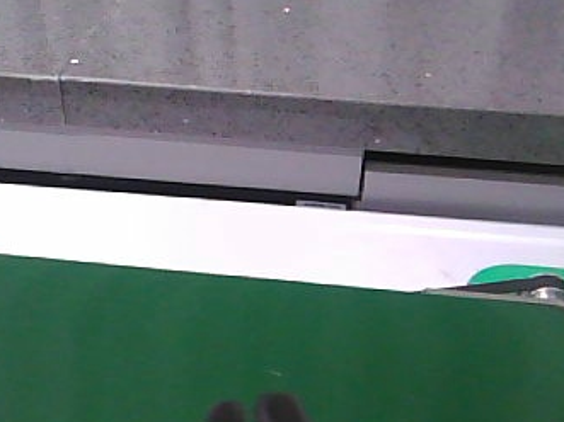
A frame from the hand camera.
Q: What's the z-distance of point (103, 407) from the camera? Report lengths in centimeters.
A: 36.9 centimeters.
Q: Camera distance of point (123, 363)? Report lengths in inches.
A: 15.5 inches.
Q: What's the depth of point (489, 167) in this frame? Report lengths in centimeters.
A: 61.6 centimeters.
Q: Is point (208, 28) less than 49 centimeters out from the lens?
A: No.
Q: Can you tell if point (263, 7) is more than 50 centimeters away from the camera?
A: Yes.
